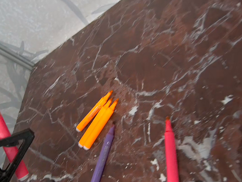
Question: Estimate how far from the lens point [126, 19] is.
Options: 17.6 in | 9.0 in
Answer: 17.6 in

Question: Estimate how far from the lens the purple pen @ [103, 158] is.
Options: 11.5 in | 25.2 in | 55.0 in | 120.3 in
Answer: 11.5 in

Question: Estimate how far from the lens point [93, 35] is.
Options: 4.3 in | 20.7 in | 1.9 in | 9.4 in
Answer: 20.7 in

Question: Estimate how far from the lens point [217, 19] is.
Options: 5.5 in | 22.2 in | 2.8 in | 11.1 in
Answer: 11.1 in

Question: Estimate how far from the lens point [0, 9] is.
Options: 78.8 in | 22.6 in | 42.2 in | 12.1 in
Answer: 22.6 in

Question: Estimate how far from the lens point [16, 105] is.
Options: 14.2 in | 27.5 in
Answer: 27.5 in

